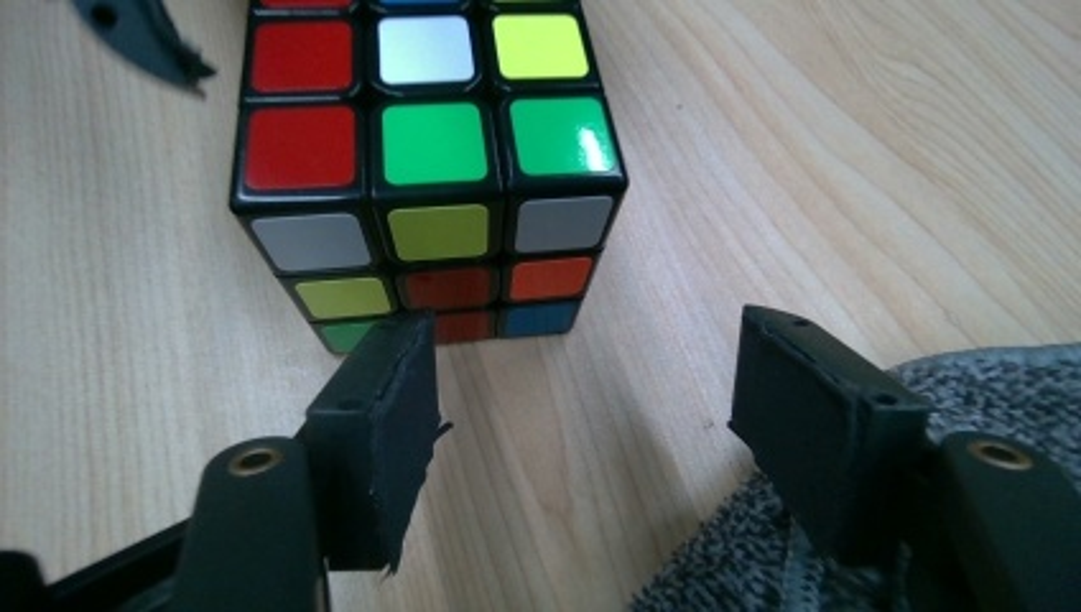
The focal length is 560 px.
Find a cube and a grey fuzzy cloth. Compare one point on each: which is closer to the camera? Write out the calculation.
Cube: pixel (429, 172), depth: about 7.4 cm
Grey fuzzy cloth: pixel (1003, 391), depth: about 9.9 cm
Compare the depths: 7.4 < 9.9
Answer: cube
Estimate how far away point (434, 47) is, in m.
0.083
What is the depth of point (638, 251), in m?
0.142
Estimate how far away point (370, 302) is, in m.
0.091
